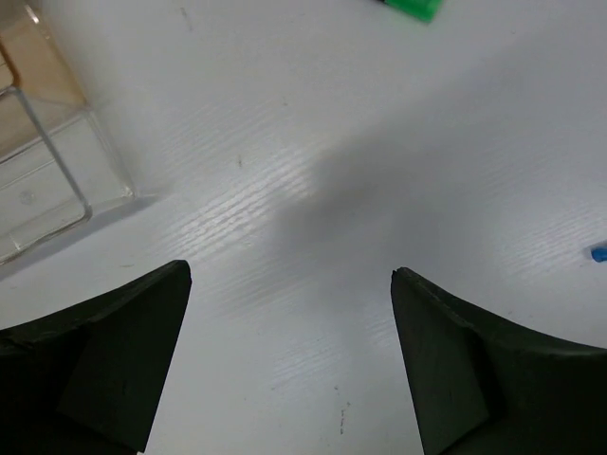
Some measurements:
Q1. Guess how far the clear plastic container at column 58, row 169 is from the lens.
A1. Approx. 26.7 cm.

